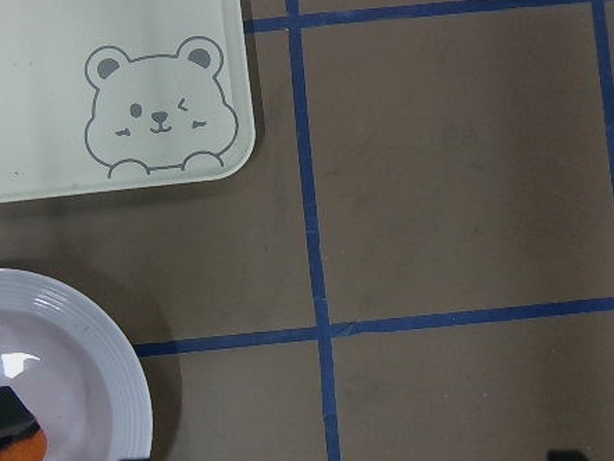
Range to the surface at (349, 13)? Reply in plain English.
Around 497 mm.
Tell me the distance from the camera to the surface at (93, 188). Reply in plain English.
486 mm.
How far away does the surface at (384, 29) sit from the point where this was shot? Reply in plain English.
That's 498 mm.
Find the distance between the surface at (211, 183) and the camera. Reply in plain English.
Looks like 491 mm.
distance from camera to the surface at (470, 253)? Reply in plain English.
495 mm.
